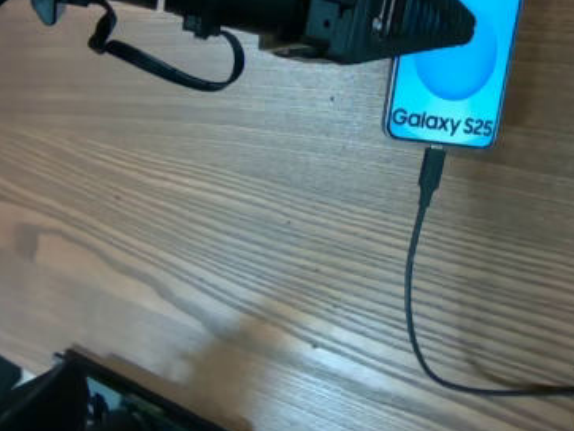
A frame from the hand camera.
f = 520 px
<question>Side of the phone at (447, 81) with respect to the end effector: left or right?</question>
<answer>right</answer>
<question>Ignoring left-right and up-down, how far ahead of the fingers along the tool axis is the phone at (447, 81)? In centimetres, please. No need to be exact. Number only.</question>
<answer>22</answer>
